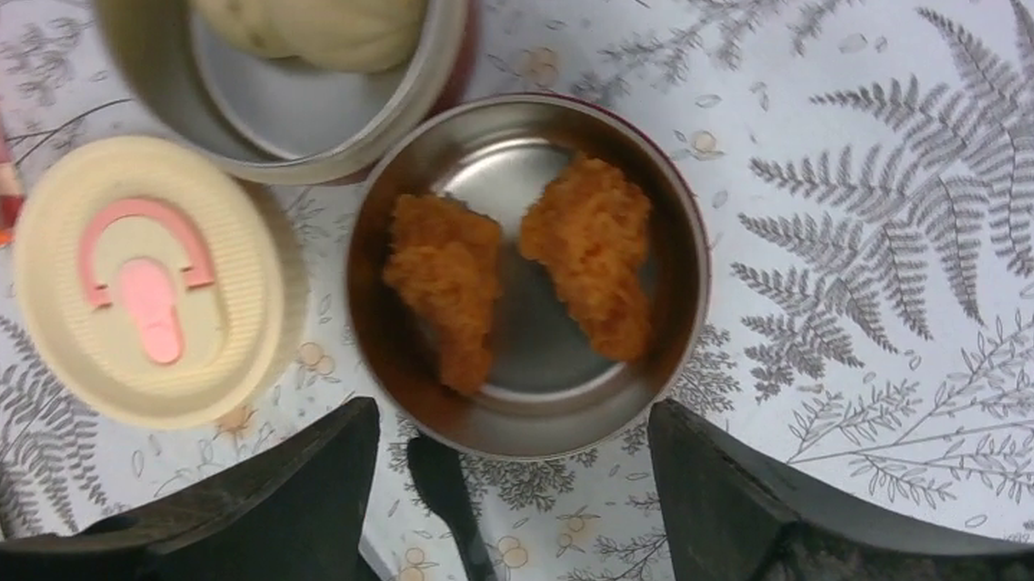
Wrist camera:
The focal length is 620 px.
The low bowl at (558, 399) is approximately 12 cm in width.
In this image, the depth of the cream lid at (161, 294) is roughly 24 cm.
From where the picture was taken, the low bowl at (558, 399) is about 24 cm away.
